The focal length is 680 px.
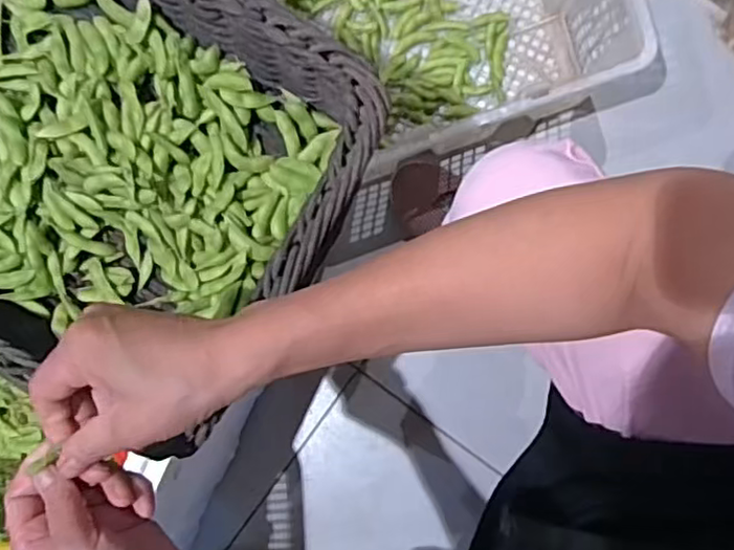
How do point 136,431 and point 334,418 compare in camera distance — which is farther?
point 334,418

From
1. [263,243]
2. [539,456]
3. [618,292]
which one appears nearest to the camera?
[618,292]

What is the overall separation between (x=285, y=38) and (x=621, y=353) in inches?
11.29

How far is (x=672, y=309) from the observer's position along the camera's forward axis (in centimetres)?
28.6

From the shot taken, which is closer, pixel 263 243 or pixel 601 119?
pixel 263 243

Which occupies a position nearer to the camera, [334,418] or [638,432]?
[638,432]

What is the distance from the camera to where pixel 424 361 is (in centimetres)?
81.3

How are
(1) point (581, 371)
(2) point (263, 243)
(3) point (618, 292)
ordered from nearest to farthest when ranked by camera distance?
(3) point (618, 292)
(1) point (581, 371)
(2) point (263, 243)

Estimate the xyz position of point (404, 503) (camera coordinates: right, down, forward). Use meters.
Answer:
(0.047, 0.286, 0.809)

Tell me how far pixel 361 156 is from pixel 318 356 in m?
0.16

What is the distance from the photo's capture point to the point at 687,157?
830mm

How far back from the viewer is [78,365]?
1.088 feet

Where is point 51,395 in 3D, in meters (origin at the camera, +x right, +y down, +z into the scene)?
(-0.163, 0.064, 0.341)

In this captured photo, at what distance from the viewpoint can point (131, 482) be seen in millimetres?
366

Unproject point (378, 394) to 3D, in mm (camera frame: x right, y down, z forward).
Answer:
(14, 152, 825)

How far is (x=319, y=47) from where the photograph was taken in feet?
1.51

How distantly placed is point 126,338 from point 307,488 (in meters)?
0.54

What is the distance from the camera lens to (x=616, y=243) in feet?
1.02

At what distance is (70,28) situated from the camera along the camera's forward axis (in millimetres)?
545

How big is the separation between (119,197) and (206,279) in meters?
0.09

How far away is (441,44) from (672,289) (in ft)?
2.08

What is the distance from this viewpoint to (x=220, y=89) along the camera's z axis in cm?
51.5

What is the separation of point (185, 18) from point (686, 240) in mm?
379
